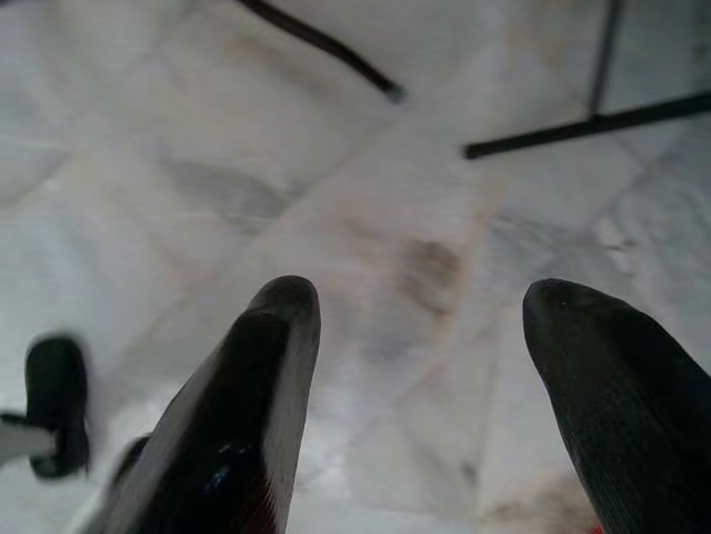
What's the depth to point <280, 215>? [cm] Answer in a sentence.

Point <280, 215> has a depth from the camera of 66.4 centimeters.

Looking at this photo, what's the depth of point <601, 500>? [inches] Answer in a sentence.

Point <601, 500> has a depth from the camera of 2.8 inches.

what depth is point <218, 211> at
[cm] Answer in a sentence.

Point <218, 211> appears at a camera distance of 66.1 centimeters.

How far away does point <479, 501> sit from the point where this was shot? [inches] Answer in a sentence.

From the lens, point <479, 501> is about 25.7 inches away.

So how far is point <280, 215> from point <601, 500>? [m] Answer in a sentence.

The vector from point <280, 215> to point <601, 500> has a length of 0.622 meters.

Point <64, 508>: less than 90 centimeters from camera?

Yep

